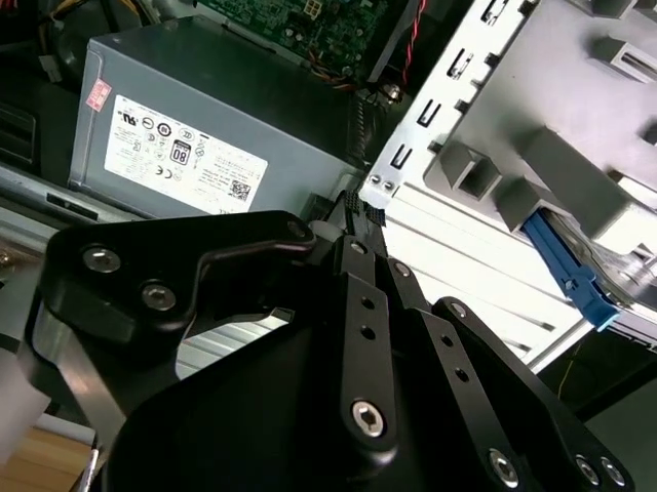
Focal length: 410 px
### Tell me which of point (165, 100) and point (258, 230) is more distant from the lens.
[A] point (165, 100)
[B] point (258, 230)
[A]

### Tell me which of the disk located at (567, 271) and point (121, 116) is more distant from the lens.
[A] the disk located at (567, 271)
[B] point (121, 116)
[A]

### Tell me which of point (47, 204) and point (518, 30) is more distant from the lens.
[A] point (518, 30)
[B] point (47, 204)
[A]

